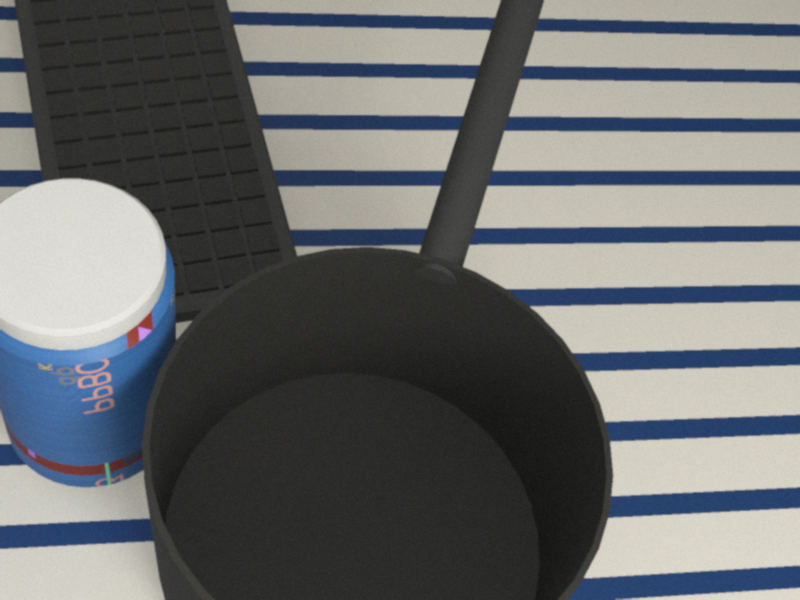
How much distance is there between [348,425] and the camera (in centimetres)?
64.4

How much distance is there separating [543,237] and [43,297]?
0.334m

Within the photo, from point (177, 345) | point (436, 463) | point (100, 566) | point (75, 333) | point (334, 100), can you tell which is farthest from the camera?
point (334, 100)

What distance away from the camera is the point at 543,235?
2.408 ft

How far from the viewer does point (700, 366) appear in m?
0.699

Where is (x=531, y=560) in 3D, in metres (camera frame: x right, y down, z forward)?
(0.066, 0.131, 0.617)

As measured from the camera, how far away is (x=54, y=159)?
0.697 meters

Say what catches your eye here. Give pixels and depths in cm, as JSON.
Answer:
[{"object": "jar", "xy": [81, 327], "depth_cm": 48.9}]

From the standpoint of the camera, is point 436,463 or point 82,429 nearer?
point 82,429

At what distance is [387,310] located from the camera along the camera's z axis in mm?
610

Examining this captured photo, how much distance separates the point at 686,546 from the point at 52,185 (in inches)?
14.37

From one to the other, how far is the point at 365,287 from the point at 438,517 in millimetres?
126

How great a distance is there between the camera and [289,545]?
0.604 meters

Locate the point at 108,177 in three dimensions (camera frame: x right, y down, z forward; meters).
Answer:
(-0.165, -0.069, 0.692)

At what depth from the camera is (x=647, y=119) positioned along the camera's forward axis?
0.797 m

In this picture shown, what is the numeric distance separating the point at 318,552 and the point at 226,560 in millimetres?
45

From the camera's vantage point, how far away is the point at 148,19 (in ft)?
2.494
